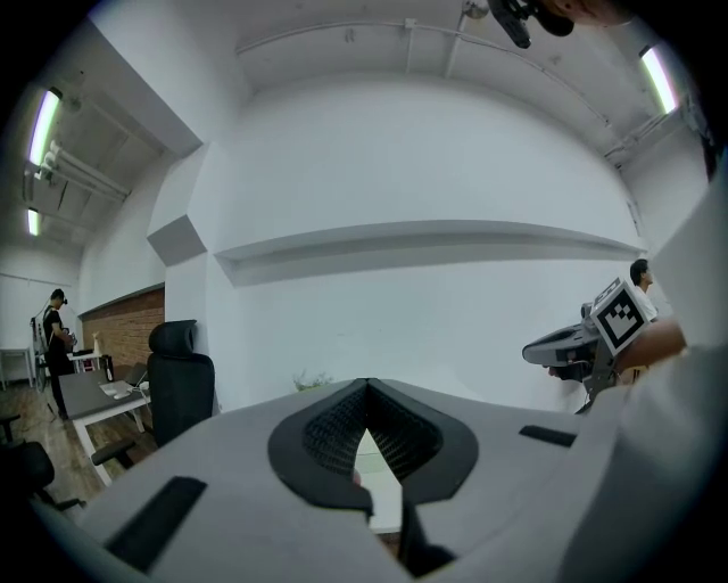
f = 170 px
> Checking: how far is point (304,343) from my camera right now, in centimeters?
77.1 cm
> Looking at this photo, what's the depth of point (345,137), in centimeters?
69.4 cm
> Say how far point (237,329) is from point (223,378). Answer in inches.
10.3 in
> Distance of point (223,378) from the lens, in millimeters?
625 mm
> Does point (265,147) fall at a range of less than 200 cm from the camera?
Yes
